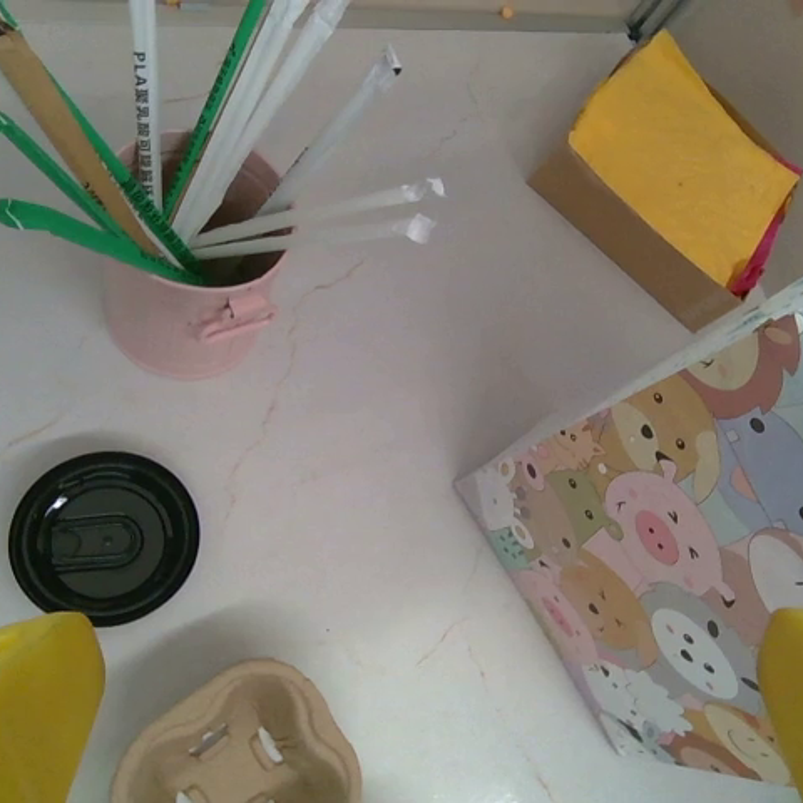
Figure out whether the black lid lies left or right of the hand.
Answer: Left
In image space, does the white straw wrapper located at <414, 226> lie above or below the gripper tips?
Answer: Above
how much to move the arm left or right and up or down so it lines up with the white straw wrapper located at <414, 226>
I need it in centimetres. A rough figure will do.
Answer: Left: 0 cm / up: 2 cm
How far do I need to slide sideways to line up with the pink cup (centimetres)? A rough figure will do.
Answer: Left: 13 cm
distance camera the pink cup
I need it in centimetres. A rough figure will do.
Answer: Around 34 cm
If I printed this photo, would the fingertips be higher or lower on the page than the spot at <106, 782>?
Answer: Higher
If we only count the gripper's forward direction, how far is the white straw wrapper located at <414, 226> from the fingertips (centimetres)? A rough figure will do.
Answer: Around 21 cm
